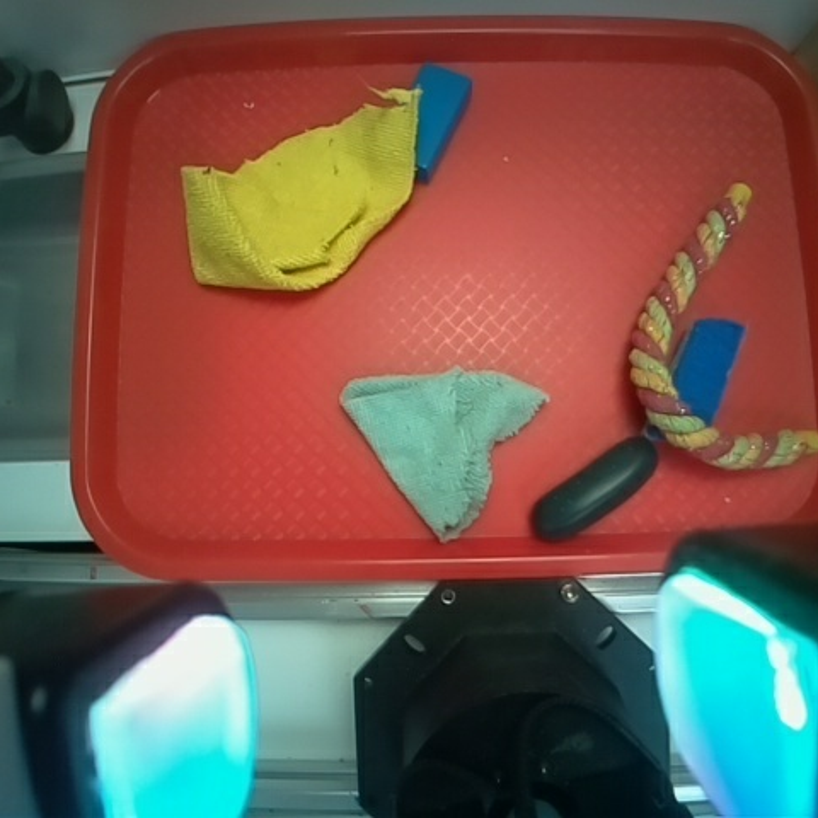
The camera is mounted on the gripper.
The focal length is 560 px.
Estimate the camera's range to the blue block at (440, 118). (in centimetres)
I'd estimate 29.1 cm.

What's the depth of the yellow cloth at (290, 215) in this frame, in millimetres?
I'd estimate 288 mm.

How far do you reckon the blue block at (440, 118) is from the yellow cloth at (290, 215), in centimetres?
Around 9.4 cm.

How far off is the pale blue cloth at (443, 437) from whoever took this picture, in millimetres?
I'd estimate 275 mm.

